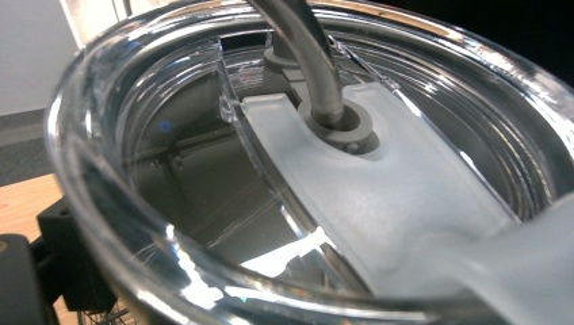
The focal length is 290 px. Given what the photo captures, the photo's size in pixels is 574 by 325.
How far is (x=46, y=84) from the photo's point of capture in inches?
52.89

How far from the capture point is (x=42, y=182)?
400 millimetres

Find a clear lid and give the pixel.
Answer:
(95, 224)
